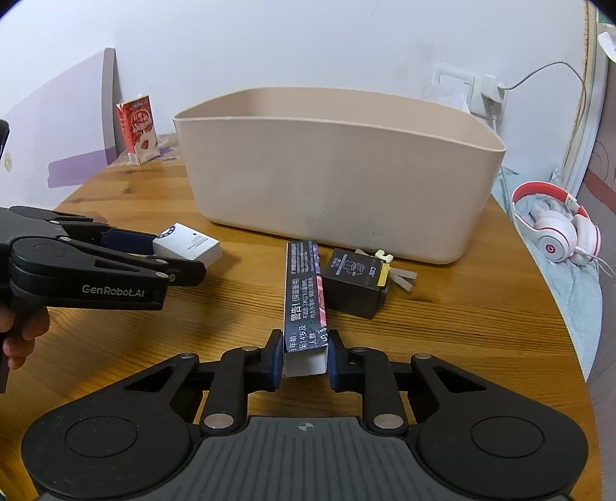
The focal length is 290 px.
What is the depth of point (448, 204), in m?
0.190
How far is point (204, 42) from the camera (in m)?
0.465
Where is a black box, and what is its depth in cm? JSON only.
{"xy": [351, 275], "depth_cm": 19.2}
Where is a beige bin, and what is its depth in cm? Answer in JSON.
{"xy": [351, 169], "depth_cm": 19.1}
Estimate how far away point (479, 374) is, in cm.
16.4
